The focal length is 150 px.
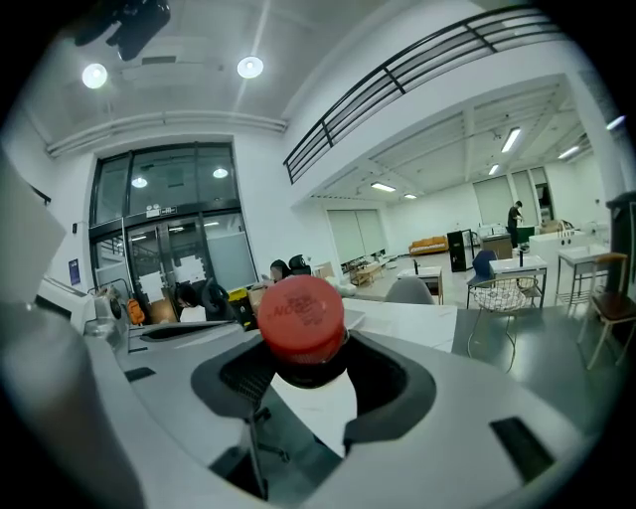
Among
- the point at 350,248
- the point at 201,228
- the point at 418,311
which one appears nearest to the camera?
the point at 418,311

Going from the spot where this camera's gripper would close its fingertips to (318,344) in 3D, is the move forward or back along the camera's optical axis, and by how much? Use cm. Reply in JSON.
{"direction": "back", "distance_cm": 4.8}

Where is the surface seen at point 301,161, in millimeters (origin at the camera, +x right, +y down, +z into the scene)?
(-300, -2214, 3101)

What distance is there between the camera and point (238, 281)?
2.992m

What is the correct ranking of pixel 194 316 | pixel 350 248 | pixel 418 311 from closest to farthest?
pixel 418 311 < pixel 194 316 < pixel 350 248

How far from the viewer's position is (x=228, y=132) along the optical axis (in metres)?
2.683

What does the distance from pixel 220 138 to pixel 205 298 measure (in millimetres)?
4190

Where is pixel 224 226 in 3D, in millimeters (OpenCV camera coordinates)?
(-1950, -678, 2912)

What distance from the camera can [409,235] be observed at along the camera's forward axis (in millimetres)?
5599

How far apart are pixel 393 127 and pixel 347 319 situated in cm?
222.2

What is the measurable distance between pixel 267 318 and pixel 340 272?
171.07 inches

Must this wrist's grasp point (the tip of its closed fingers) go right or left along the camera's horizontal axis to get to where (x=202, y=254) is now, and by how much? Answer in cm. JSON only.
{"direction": "left", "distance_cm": 222.9}

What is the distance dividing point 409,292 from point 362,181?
3.438 meters

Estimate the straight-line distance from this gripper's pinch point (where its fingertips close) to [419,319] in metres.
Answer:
0.651

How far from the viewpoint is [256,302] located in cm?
253.7

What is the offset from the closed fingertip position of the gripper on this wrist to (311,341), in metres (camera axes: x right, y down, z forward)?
(0.006, -0.018, -0.048)

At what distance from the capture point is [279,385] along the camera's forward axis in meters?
0.391

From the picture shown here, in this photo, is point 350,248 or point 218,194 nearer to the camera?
point 218,194

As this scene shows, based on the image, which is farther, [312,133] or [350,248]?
[350,248]

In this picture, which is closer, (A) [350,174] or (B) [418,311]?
(B) [418,311]

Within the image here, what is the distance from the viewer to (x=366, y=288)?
3764 mm

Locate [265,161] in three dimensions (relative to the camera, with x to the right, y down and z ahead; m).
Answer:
(-1.208, -2.380, 3.246)

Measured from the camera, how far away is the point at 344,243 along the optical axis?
185.87 inches

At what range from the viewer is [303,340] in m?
0.059

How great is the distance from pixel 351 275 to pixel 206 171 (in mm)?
4799

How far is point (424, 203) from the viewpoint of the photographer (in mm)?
4935

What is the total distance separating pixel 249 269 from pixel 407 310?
3.150 metres
